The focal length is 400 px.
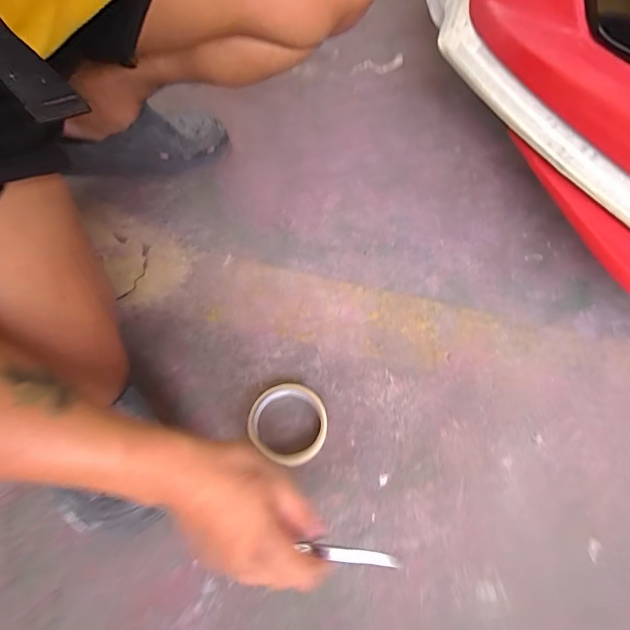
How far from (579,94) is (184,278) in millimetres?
521

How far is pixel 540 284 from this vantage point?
1.874ft

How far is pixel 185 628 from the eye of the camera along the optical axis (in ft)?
1.24

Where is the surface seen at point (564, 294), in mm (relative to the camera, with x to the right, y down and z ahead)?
(359, -27, 562)

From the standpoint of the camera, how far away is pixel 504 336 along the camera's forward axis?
20.77 inches

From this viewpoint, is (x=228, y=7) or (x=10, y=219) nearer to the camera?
(x=10, y=219)

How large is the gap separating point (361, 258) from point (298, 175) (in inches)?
7.87

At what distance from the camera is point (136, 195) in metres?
0.69

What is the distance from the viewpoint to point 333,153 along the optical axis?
0.74 metres

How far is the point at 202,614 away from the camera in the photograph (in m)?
0.38

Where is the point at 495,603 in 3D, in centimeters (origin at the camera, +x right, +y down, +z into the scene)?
(18.0, 28.8, 37.3)

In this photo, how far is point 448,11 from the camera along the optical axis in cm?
58.8

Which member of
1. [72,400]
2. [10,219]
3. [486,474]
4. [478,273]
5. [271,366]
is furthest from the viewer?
[478,273]

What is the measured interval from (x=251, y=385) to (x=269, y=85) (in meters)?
0.65

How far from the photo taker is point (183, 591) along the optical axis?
0.39 metres

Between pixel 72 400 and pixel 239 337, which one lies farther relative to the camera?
pixel 239 337

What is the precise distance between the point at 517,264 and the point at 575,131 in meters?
0.22

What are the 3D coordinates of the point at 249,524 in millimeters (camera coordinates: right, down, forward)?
(-48, 156, 292)

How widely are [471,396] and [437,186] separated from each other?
0.36 meters

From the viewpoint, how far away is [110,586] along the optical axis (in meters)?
0.40

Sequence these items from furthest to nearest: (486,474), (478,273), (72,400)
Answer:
(478,273) → (486,474) → (72,400)

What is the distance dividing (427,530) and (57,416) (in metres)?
0.36

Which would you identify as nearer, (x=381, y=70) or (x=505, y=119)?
(x=505, y=119)
